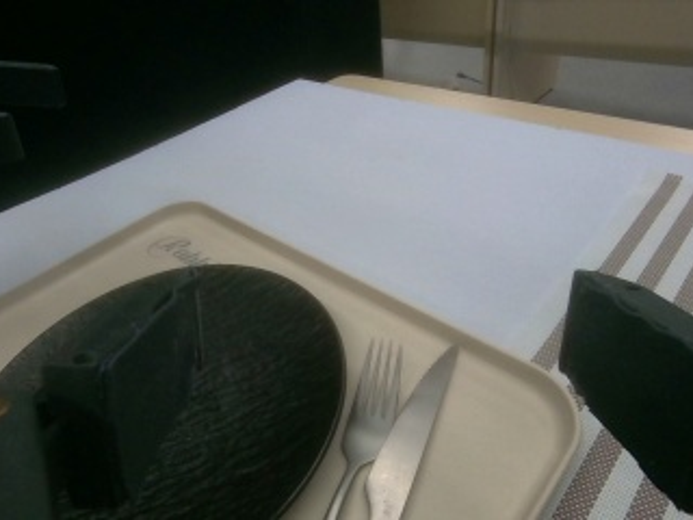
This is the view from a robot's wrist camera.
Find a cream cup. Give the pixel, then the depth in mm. I can't spot any cream cup.
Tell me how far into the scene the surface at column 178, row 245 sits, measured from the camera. 394 mm
